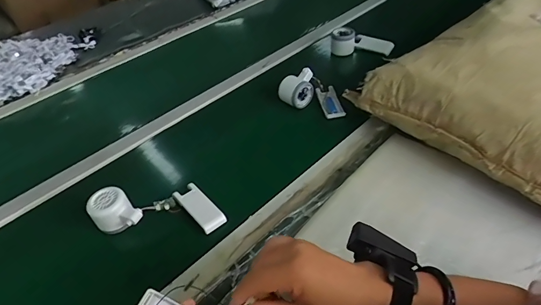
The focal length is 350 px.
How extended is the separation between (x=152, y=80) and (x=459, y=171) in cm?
109.0

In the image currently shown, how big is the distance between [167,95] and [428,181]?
106.2cm

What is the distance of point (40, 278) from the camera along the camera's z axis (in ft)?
1.736

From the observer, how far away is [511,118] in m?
0.498

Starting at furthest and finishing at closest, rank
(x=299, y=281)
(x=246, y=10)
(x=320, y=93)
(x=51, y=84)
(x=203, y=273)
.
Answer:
(x=246, y=10) → (x=51, y=84) → (x=320, y=93) → (x=203, y=273) → (x=299, y=281)

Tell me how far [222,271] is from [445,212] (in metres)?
0.346

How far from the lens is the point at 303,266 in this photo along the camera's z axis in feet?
1.018

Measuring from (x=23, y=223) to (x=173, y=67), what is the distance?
903mm

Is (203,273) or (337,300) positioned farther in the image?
(203,273)

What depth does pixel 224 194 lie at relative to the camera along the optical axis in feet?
3.638

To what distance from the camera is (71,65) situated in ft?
3.192

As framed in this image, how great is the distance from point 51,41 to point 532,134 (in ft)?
3.881

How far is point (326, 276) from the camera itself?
0.313 m

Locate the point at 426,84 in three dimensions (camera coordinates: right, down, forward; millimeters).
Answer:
(251, -109, 568)

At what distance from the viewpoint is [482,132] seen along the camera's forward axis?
518 mm

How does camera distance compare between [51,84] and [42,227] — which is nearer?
[42,227]

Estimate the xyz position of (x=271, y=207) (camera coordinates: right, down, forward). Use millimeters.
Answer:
(1, 87, 568)

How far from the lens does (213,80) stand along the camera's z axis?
1.385 m

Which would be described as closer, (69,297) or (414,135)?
(69,297)

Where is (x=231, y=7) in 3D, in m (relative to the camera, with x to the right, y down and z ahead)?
(-0.130, -0.484, 1.183)

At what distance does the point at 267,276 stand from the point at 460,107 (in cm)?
39.9

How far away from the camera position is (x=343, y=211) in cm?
56.8

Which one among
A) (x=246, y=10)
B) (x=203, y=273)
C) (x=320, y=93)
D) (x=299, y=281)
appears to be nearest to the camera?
(x=299, y=281)
